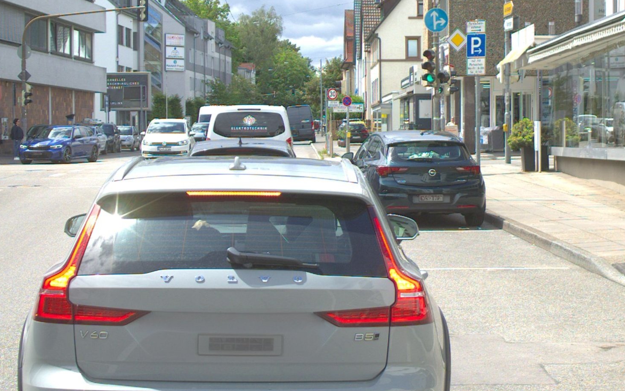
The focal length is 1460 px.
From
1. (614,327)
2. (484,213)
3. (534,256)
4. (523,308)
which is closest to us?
(614,327)

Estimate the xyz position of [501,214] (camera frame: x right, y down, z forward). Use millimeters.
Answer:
(3016, 299, 23409)

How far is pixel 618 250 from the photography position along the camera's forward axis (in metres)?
17.1

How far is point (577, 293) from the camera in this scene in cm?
1436

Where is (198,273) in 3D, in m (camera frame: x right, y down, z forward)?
(-0.48, 0.33, 6.20)

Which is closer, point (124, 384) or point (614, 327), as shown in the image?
point (124, 384)

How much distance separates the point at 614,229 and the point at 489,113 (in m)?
34.3

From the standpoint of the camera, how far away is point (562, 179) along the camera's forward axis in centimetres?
3195

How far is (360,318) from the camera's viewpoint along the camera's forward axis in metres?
5.64

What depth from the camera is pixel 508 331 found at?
11941mm

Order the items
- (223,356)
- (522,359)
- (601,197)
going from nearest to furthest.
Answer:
(223,356)
(522,359)
(601,197)

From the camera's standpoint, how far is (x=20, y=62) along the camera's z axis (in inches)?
2693

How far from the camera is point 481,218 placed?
22.4 metres

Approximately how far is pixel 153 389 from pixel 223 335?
339mm

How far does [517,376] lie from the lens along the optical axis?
384 inches

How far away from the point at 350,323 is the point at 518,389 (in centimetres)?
396

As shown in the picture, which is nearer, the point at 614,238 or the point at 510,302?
the point at 510,302

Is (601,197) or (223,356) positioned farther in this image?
(601,197)

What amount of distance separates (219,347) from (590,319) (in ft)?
24.5

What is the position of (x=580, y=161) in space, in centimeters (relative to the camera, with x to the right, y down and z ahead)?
(611, -78, 3344)

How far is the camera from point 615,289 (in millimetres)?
14736

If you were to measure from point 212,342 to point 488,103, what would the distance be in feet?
176

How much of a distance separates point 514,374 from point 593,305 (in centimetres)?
385
